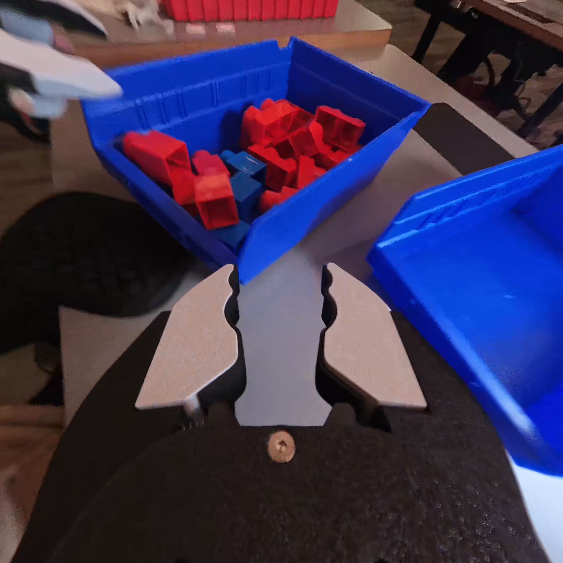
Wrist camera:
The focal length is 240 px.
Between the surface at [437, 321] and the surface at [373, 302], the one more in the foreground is the surface at [373, 302].
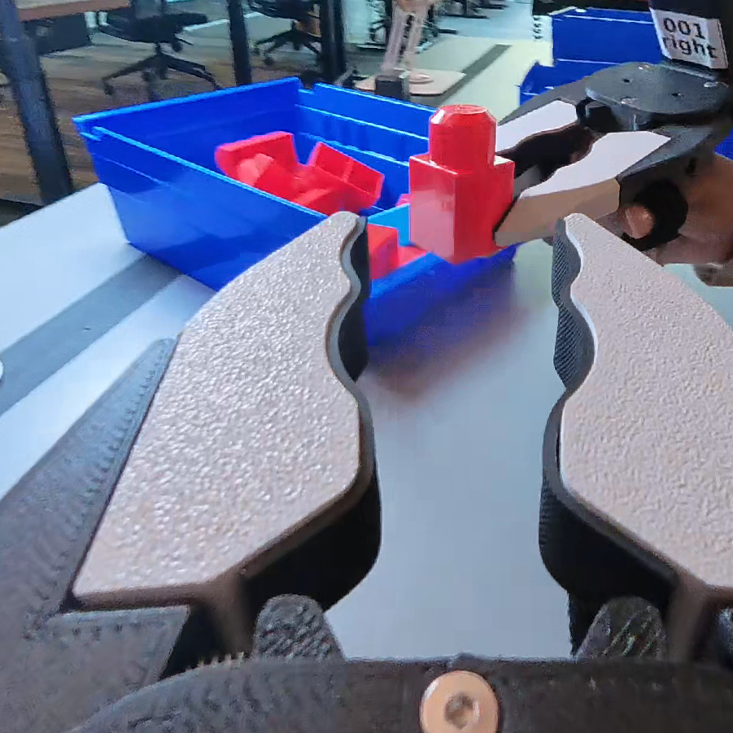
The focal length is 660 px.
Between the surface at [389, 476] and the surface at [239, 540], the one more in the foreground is the surface at [239, 540].
